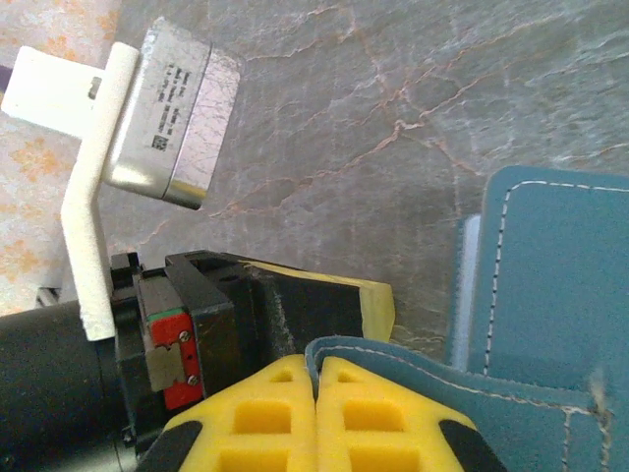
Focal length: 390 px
Point (x=134, y=90) appears at a camera distance of 9.0 cm.
Between point (x=205, y=77) and point (x=379, y=182), the lens is nearest to point (x=205, y=77).
The distance between the lens and point (x=350, y=371) is 8.3 cm.
Along the camera's viewing axis, point (x=433, y=352) is 14.8 cm out.
The segment joining point (x=379, y=182) and point (x=205, y=77) has a length of 9.8 cm.
Of point (x=403, y=272) and point (x=158, y=145), the one farther from the camera is point (x=403, y=272).
